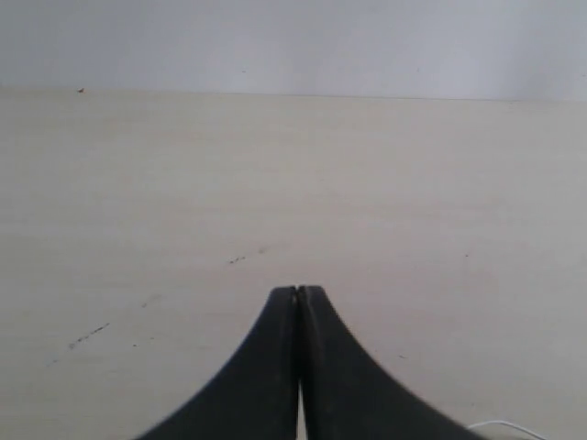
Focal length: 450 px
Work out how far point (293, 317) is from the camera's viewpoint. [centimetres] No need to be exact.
Somewhere near 10 centimetres.

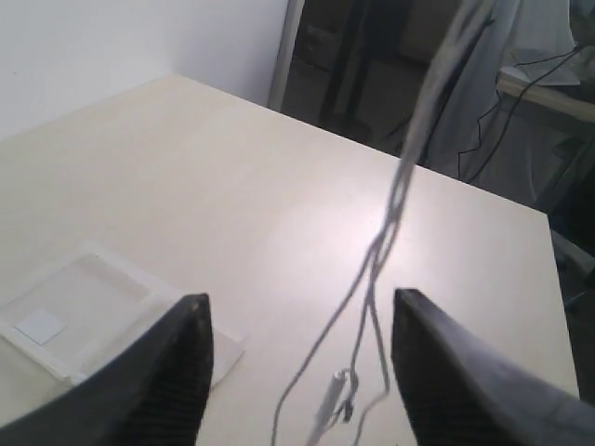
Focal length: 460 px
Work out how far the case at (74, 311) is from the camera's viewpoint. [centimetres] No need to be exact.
Somewhere near 38 centimetres.

